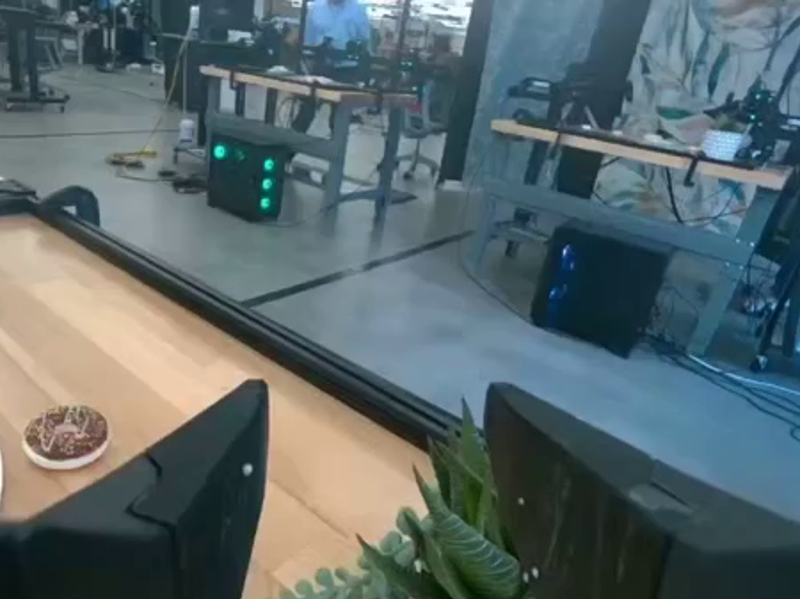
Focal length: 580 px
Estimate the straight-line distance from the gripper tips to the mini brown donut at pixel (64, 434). About 29.1 cm.
